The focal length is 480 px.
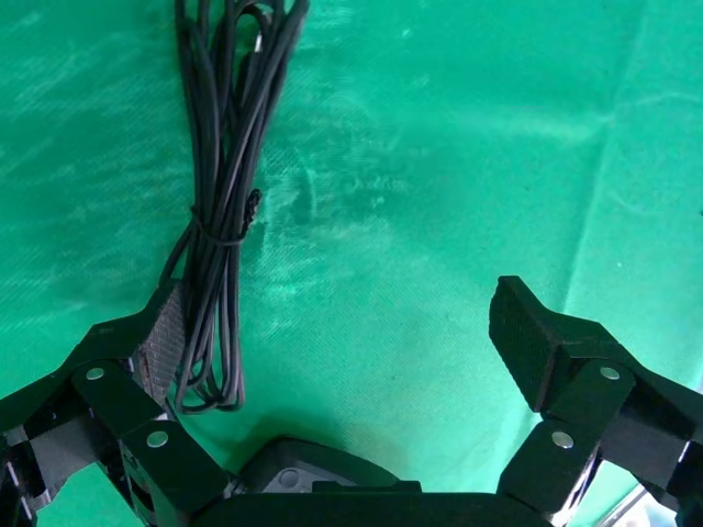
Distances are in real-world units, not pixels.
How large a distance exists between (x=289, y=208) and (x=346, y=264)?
0.033 meters

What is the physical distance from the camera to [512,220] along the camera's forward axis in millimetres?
212

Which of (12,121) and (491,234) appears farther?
(491,234)

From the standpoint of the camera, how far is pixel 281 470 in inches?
7.81

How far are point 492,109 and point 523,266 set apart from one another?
0.072 meters

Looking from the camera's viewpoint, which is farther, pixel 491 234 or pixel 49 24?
pixel 491 234

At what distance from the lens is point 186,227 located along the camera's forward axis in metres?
0.164

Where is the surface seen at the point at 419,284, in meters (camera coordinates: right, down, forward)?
(0.028, 0.009, 0.206)

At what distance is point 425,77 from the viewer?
0.585 feet

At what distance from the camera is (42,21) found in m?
0.131

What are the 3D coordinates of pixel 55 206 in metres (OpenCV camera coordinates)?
(-0.096, -0.018, 0.147)

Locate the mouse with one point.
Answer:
(310,474)

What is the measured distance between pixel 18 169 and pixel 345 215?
0.361ft

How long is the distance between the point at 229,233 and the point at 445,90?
0.316 ft

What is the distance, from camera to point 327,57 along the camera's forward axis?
0.540ft

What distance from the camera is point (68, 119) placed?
5.56 inches

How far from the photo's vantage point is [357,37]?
0.545ft

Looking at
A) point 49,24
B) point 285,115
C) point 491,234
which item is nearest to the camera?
point 49,24
